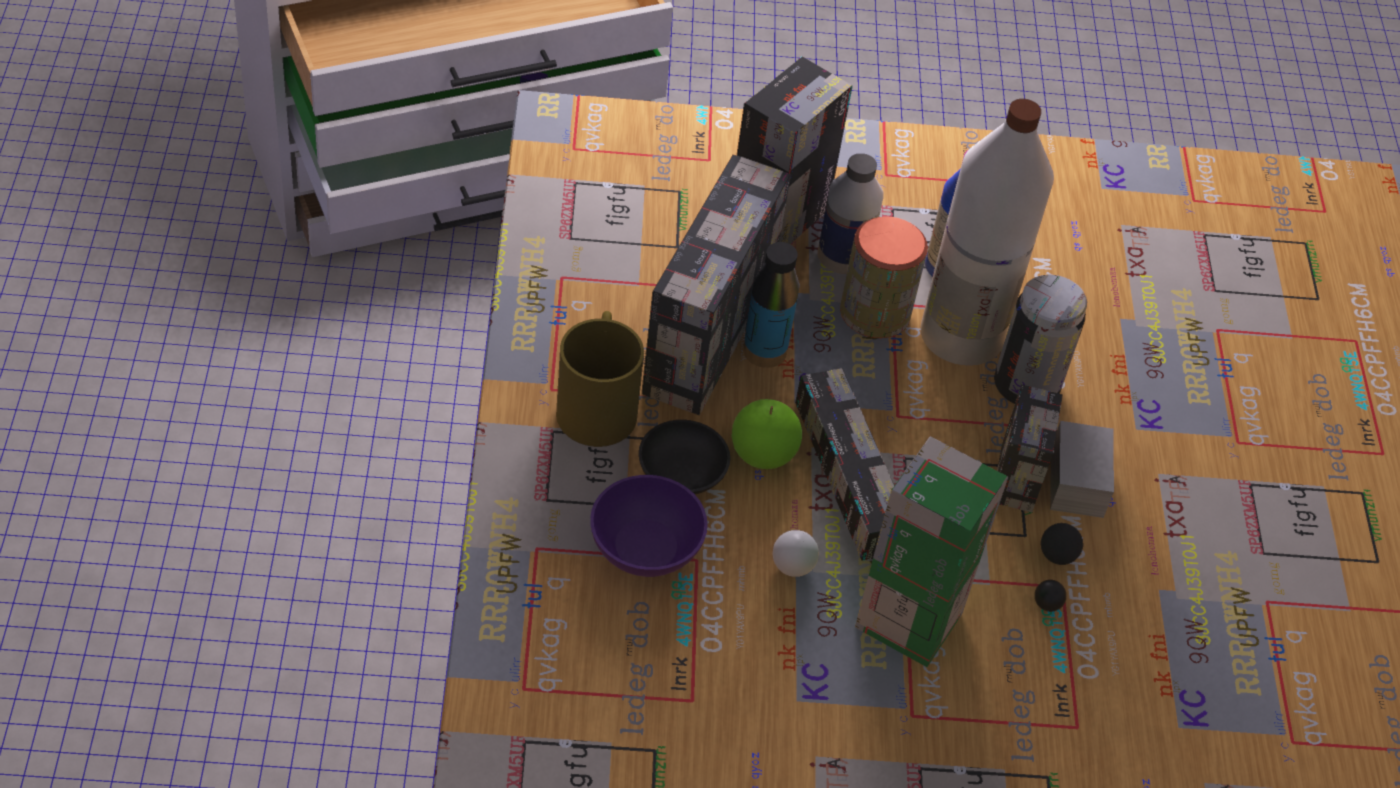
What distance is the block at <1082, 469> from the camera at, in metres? 1.99
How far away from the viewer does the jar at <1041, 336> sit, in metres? 2.00
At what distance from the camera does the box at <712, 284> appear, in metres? 1.95
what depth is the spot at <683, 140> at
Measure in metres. 2.30
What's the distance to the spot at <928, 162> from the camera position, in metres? 2.31
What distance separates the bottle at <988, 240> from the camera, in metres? 1.98
